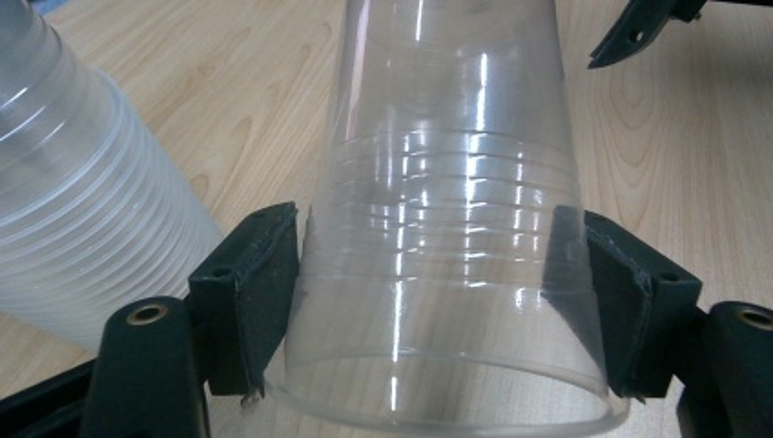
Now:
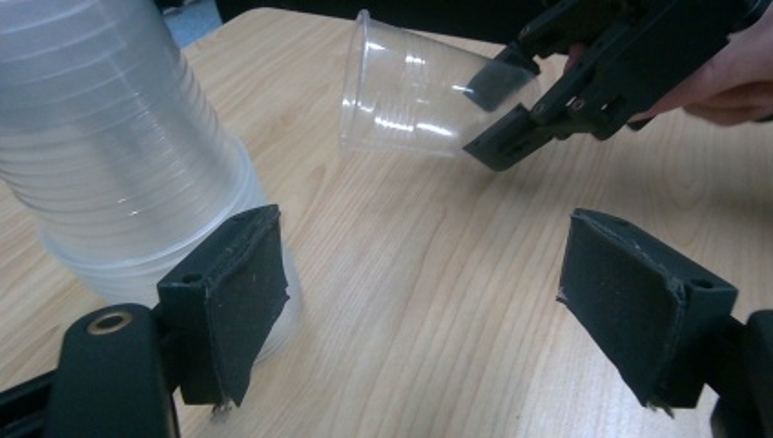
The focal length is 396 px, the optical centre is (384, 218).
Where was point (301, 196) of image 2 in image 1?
[226, 152]
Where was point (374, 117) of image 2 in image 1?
moved
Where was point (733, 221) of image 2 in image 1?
[681, 136]
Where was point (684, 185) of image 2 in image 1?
[632, 104]
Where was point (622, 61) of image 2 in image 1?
moved
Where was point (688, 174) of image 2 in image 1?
[635, 92]
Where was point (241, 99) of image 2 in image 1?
[150, 51]
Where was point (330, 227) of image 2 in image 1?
[262, 183]
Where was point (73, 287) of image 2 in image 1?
out of view
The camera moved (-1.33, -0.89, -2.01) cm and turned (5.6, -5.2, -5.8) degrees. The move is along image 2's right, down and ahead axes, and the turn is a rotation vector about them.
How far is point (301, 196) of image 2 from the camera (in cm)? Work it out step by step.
In image 1: (226, 152)
Lens distortion: small
With the camera's turn undone = (226, 152) rotated by (-5.6, 5.2, 5.8) degrees = (273, 179)
Parallax in x = 273 - 301 = -28 px
Pixels from centre = 273 - 384 = -111 px
Depth = (focal length * move right - pixels from centre * move ahead) / parallax = (396 * (-1.33) - (-111) * (-2.01)) / (-28) = (-526.68 - 223.11) / (-28) = -749.79 / (-28) = 26.8 cm
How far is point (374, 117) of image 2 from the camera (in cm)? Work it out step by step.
In image 1: it moved, so can't triangulate
Depth: about 18.8 cm
